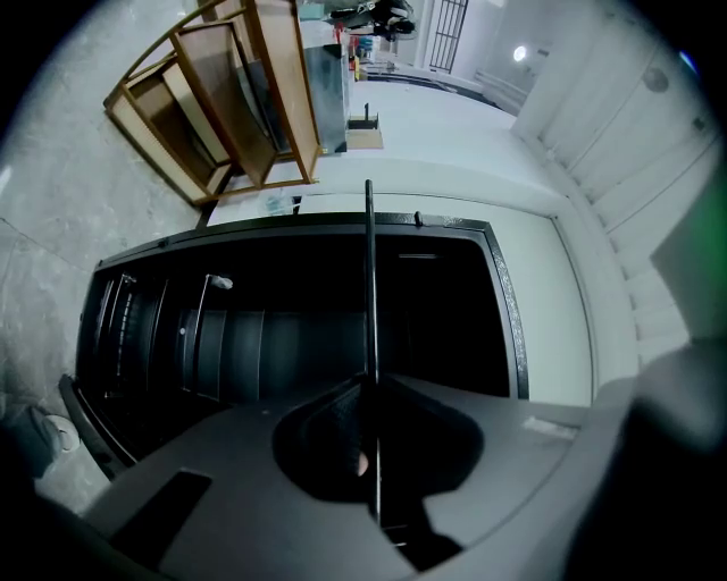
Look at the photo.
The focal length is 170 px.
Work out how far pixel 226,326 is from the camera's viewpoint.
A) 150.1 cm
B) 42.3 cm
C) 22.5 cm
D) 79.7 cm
B) 42.3 cm
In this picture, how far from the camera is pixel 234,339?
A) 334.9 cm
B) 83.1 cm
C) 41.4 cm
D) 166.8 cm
C) 41.4 cm
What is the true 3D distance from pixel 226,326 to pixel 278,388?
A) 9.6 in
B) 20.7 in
A) 9.6 in
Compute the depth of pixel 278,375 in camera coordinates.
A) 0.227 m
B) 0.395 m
B) 0.395 m
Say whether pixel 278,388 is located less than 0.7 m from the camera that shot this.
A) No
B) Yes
B) Yes
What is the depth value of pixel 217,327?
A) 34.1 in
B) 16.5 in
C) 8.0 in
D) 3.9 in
B) 16.5 in
